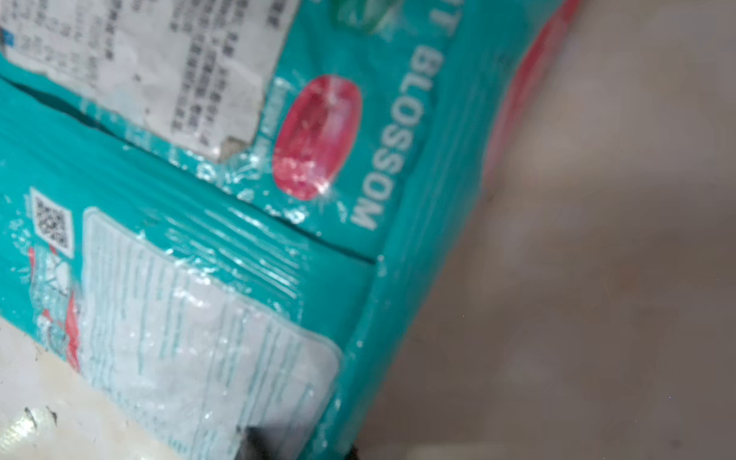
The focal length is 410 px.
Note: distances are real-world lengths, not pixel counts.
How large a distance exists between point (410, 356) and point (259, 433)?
0.033 metres

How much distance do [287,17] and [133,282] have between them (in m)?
0.053

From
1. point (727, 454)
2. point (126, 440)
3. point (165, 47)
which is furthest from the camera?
point (126, 440)

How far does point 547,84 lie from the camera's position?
2.88 inches

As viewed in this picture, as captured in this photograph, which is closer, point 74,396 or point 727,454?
point 727,454

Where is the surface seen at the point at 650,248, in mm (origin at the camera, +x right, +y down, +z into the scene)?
(43, 3, 74)

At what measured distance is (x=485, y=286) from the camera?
8.1 cm

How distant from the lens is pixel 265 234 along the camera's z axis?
62 mm

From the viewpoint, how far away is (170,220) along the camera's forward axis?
0.065 meters

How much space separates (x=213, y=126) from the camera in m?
0.059

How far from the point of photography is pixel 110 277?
0.074 m

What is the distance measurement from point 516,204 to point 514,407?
0.036 meters

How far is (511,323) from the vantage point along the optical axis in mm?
81

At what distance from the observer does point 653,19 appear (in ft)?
0.226

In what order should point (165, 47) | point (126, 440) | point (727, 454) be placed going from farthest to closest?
point (126, 440), point (727, 454), point (165, 47)

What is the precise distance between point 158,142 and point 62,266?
4.2 centimetres

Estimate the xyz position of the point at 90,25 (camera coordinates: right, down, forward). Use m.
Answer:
(-0.045, -0.031, 0.058)

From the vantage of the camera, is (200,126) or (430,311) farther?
(430,311)

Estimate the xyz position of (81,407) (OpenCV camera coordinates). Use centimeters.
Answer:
(-9.7, 5.7, 12.4)

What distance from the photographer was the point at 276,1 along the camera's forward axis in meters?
0.054

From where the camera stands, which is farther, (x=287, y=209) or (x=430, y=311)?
(x=430, y=311)
